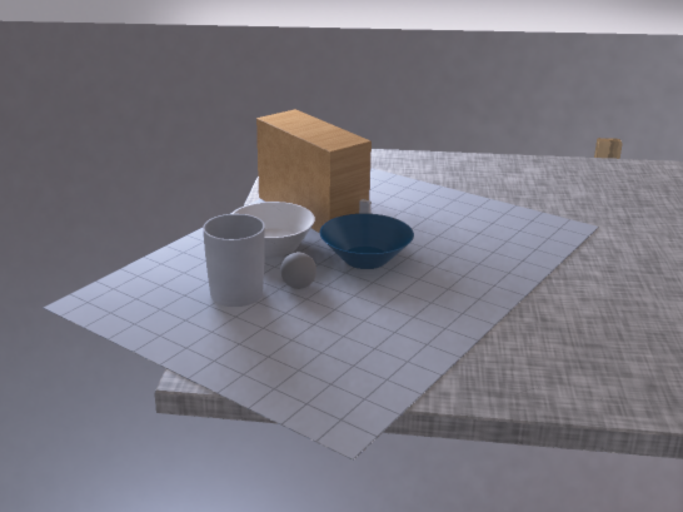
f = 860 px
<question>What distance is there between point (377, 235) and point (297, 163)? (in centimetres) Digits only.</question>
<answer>15.1</answer>
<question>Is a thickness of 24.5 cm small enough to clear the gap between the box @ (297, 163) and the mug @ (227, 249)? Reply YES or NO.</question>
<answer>NO</answer>
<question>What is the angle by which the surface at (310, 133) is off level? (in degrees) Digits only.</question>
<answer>0</answer>
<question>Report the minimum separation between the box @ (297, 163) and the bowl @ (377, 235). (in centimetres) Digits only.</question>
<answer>1.4</answer>
